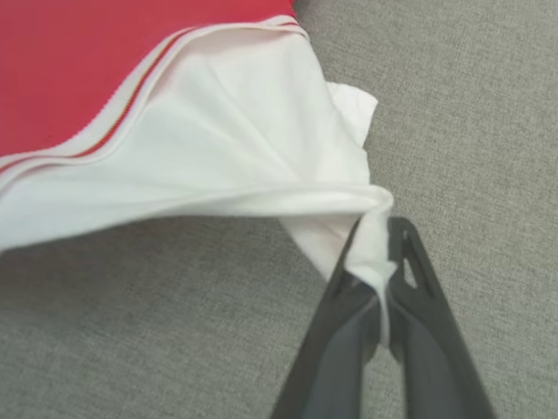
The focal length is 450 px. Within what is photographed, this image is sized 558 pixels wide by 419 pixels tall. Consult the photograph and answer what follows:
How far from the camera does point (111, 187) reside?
0.531 feet

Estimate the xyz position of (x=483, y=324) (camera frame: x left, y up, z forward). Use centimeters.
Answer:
(-8.1, -4.7, 16.8)

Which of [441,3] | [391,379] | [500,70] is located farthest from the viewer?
[441,3]

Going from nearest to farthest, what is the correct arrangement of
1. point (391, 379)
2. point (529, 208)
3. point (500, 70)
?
point (391, 379), point (529, 208), point (500, 70)

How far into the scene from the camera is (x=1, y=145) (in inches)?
7.55

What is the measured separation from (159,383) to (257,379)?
0.113 ft

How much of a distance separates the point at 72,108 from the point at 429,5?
19.3 centimetres

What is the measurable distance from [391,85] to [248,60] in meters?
0.08

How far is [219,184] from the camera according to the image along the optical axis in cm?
15.1

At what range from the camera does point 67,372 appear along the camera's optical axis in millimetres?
178

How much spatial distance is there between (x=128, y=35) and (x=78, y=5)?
3.8 cm

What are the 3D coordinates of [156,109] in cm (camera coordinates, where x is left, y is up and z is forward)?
(4.4, 3.6, 17.1)

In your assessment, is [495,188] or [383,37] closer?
[495,188]

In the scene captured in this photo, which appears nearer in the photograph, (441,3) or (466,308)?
(466,308)

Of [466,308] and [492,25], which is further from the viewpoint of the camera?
[492,25]

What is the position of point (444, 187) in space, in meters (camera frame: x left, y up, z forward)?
(-0.075, 0.010, 0.193)

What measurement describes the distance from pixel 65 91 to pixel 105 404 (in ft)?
0.41

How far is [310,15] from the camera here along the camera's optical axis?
24.1cm

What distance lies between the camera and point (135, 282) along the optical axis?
7.38 inches

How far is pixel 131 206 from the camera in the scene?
156 mm

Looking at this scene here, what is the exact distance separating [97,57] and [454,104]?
169mm

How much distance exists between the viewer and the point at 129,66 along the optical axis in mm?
206

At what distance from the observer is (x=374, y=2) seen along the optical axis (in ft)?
0.81
